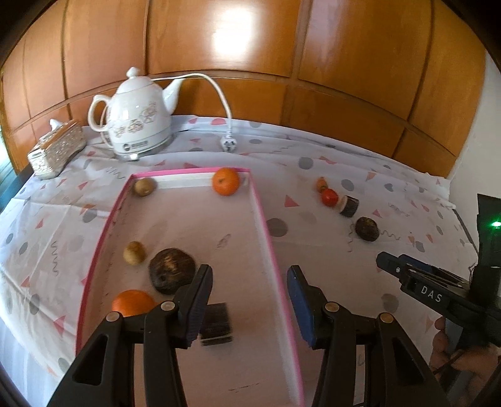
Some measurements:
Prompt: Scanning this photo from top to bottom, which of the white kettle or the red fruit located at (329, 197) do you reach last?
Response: The red fruit.

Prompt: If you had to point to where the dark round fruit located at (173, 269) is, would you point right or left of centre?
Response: Left.

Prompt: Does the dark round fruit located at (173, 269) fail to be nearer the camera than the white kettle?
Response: No.

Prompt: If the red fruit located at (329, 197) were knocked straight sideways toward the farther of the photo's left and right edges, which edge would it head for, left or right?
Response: Left.

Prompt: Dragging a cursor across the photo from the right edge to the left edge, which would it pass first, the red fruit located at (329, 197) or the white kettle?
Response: The red fruit.

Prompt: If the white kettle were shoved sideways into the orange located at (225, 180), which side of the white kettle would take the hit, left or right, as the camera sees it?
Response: Right.

